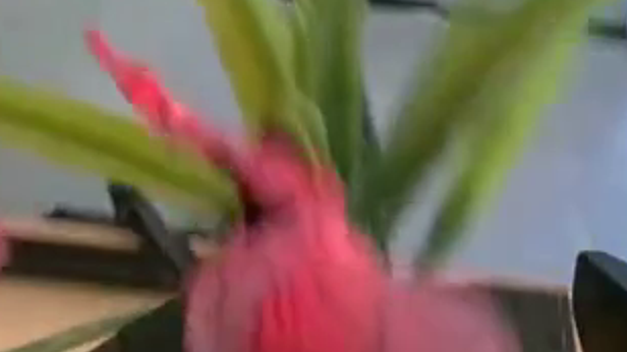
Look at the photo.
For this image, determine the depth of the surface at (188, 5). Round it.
Around 6 ft.
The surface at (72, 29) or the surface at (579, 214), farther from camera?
The surface at (72, 29).
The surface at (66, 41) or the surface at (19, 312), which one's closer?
The surface at (19, 312).
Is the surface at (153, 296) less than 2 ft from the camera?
Yes.
